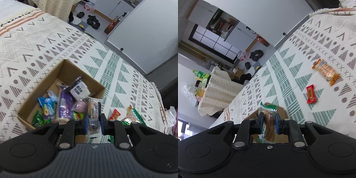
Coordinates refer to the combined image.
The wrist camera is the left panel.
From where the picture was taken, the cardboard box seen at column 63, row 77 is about 13 inches away.
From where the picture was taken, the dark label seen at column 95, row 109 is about 6 inches away.
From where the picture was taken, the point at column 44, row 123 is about 9 inches away.
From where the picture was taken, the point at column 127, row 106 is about 17 inches away.
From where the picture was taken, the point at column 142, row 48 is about 52 inches away.
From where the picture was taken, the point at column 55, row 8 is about 23 inches away.
